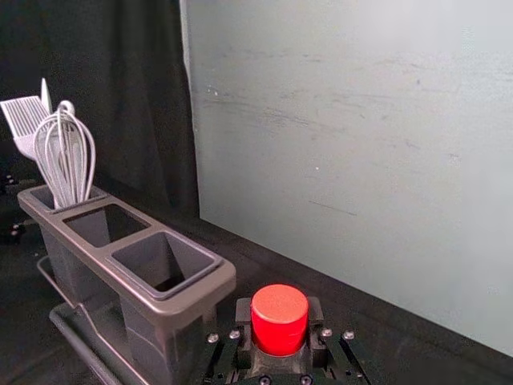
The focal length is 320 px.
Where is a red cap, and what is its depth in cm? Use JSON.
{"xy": [278, 305], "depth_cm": 14.1}
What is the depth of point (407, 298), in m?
0.717
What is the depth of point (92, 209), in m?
0.274
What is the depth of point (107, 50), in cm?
79.1
